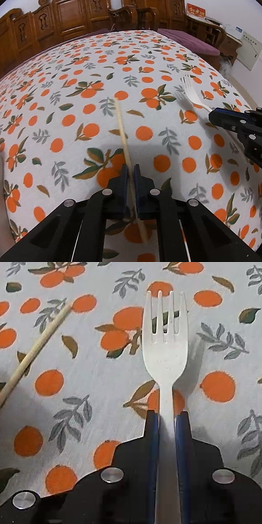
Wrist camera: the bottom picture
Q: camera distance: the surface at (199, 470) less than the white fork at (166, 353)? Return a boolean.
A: True
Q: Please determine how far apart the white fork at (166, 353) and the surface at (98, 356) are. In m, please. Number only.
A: 0.061
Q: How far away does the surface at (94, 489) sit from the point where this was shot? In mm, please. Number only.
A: 78
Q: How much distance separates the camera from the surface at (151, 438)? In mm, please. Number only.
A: 105
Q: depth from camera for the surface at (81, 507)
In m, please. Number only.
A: 0.071
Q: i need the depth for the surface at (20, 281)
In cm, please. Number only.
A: 25.2
